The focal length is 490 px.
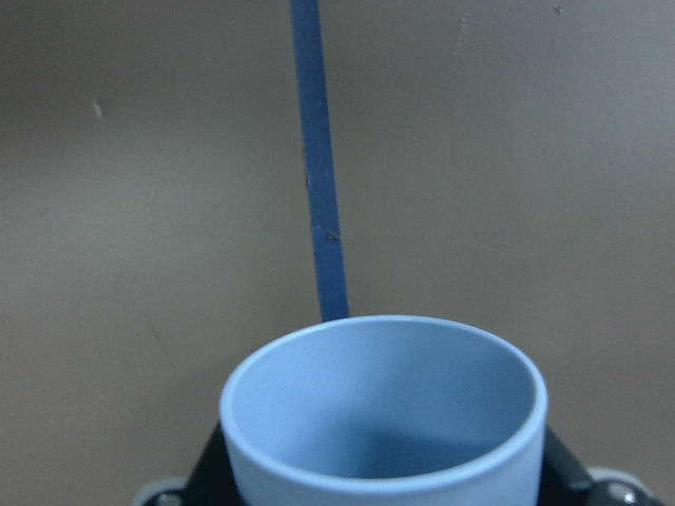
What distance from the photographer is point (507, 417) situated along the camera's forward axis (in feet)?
0.501

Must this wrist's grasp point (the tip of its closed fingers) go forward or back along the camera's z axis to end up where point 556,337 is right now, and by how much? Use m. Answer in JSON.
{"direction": "forward", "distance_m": 0.020}

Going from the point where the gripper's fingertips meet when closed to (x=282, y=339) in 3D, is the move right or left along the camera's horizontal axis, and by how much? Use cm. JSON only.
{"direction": "left", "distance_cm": 3.2}

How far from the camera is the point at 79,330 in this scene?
16.9cm

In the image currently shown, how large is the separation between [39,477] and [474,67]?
211 mm

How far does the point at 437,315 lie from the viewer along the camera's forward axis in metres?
0.177

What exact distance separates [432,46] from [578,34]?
0.180ft

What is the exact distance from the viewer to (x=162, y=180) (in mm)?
170

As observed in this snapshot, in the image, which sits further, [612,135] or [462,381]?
[612,135]

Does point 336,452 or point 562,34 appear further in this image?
point 562,34

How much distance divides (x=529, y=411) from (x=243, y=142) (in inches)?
5.05

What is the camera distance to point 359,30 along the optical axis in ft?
0.570

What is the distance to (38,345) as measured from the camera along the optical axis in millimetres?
168

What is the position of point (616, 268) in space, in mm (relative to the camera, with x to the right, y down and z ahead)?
(103, 5, 182)

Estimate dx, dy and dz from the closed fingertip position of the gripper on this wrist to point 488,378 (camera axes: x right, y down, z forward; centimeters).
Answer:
(3.7, -1.7, 0.1)

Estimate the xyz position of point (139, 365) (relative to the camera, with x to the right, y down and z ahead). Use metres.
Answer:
(-0.069, 0.039, 0.171)

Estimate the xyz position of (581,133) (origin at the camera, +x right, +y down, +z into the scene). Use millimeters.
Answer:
(89, -45, 180)

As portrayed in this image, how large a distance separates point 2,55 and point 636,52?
0.741 feet

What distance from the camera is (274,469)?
14.9 centimetres

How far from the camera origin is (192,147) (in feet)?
0.560

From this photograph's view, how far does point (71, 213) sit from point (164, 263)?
1.40 inches

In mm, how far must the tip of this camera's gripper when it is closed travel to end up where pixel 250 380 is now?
45

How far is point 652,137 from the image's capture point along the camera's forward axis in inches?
7.16
